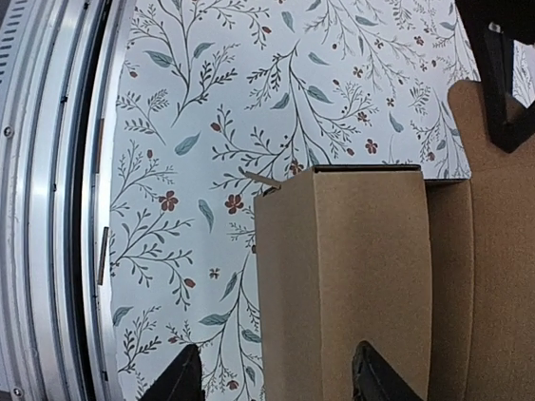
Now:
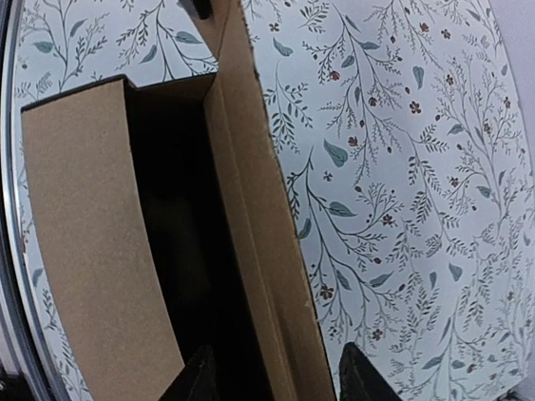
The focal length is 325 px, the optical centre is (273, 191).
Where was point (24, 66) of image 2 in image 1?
[132, 74]
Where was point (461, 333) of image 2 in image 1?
hidden
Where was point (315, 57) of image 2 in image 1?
[418, 137]
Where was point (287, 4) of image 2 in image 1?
[400, 81]
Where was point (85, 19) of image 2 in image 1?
[211, 43]
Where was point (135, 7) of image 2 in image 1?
[267, 46]
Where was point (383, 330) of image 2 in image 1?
hidden
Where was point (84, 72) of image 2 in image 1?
[209, 102]
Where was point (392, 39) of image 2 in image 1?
hidden
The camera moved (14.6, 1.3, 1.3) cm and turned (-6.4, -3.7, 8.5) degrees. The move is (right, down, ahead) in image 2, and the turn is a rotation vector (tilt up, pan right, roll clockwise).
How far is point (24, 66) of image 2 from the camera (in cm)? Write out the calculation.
Same point in image 1: (132, 74)
Lens distortion: too large to triangulate
Estimated depth ≈ 28.0 cm
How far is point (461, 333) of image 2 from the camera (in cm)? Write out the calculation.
Same point in image 1: hidden, so can't triangulate
Estimated depth ≈ 37.3 cm
